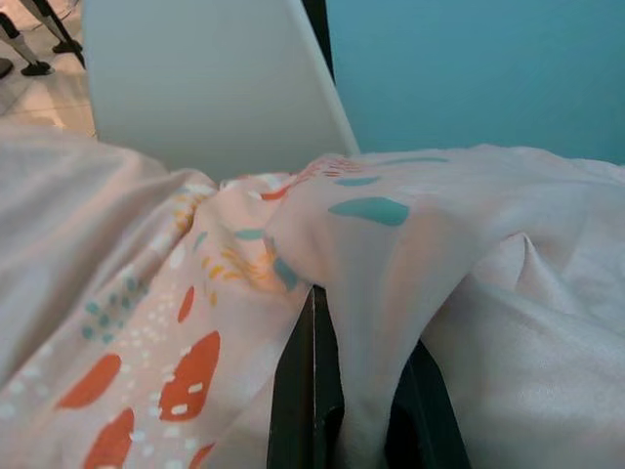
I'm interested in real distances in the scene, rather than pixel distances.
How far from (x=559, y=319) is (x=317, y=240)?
0.187 feet

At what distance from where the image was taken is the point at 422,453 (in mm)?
60

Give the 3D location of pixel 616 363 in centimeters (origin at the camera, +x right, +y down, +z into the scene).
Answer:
(6.3, 2.7, 8.1)

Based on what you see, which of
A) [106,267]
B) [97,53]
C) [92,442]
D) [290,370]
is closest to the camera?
[290,370]

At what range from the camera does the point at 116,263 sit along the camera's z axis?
19.6cm

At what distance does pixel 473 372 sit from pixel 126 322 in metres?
0.14

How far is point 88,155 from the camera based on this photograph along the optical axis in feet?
0.84

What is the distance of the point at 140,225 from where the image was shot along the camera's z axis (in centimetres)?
22.0

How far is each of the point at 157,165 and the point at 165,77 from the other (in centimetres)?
19.9

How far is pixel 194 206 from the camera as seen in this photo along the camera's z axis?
0.23 m

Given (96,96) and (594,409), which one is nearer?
(594,409)

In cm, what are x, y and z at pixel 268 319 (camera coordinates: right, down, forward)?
(-1.2, 2.7, 11.8)

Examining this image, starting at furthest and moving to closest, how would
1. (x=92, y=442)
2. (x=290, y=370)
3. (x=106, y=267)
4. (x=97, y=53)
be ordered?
(x=97, y=53)
(x=106, y=267)
(x=92, y=442)
(x=290, y=370)

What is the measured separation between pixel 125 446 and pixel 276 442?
0.08 metres

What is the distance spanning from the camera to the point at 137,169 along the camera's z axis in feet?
0.83

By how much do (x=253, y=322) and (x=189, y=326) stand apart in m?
0.04

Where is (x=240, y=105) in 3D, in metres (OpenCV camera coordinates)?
(-0.074, -0.134, 0.428)

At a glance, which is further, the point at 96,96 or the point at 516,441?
the point at 96,96

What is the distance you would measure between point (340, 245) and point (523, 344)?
0.151 ft

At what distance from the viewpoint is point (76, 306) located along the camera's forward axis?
6.89 inches

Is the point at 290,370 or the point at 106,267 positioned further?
the point at 106,267

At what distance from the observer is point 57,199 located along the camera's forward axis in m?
0.22

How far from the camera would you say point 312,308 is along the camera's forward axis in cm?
7.7
